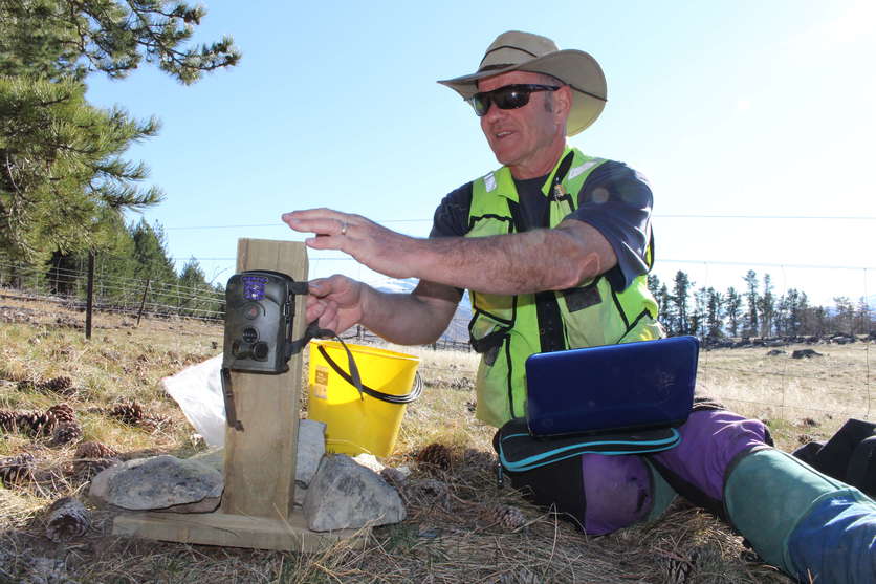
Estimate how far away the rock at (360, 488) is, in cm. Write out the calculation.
Edges: (302, 508), (406, 508)
True size ≈ 32.9 cm
Apparent size = 406 − 302 = 104 px
Focal length ≈ 610 px
Depth = focal length × true size ÷ apparent size = 610 × 32.9 ÷ 104 = 193.0 cm
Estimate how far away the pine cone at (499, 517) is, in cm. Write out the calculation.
Edges: (481, 511), (526, 521)
True size ≈ 16.4 cm
Apparent size = √((526 − 481)² + (521 − 511)²) = 46 px
Depth = focal length × true size ÷ apparent size = 610 × 16.4 ÷ 46 = 217.5 cm
